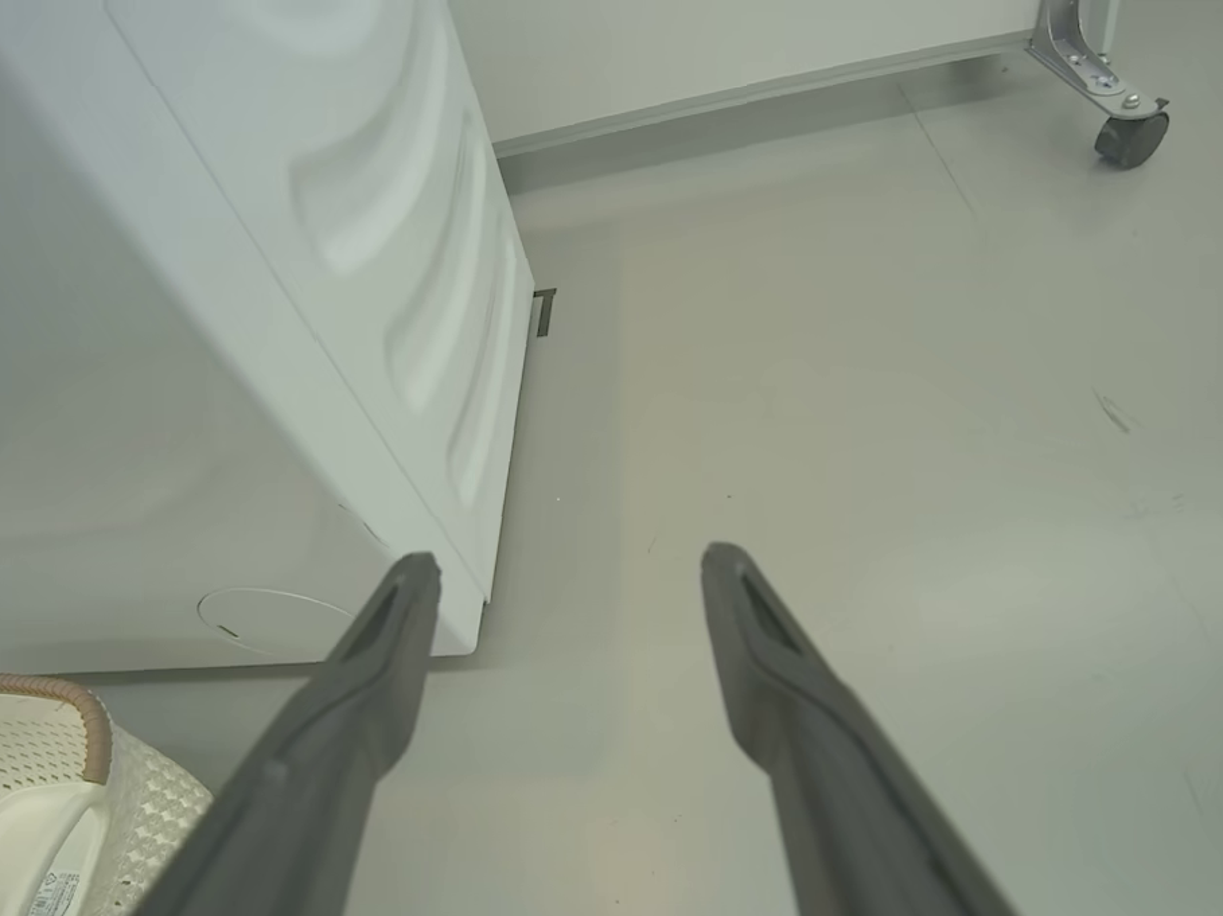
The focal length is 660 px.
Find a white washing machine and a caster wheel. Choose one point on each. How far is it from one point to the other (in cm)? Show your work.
White washing machine: at (123, 277), depth ≈ 21.7 cm
Caster wheel: at (1128, 143), depth ≈ 63.2 cm
Difference across the image ≈ 75.8 cm
Depth difference = 63.2 - 21.7 = 41.5 cm
Distance = √(difference across the image² + depth difference²) = √(75.8² + 41.5²) = 86.4 cm
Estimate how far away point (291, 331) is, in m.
0.289
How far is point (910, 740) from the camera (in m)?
0.382
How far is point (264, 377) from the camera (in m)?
0.268
